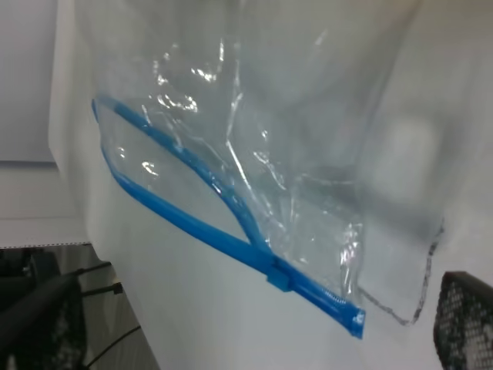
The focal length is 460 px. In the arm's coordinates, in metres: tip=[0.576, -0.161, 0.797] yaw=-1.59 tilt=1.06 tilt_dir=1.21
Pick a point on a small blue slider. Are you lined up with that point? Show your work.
Small blue slider: at (279, 277)
Spot straight below the gripper: (466, 262)
Offset right in the picture: about -0.055 m
Offset up in the picture: about -0.012 m
Picture right, in the arm's axes = (cos(yaw), sin(yaw)) = (cos(-1.59), sin(-1.59)) = (-0.019, -1.000)
Picture up, in the arm's axes = (-sin(yaw), cos(yaw)) = (1.000, -0.019)
Move = offset right * picture right + offset up * picture up = -0.055 * (-0.019, -1.000) + (-0.012) * (1.000, -0.019) = (-0.011, 0.055) m
Target = tip + move = (0.576, -0.161) + (-0.011, 0.055) = (0.565, -0.106) m
Length of the move = sqrt((-0.011)^2 + 0.055^2) = 0.056 m
Lined up (within 0.02 m)? 0.056 >= 0.02, so no
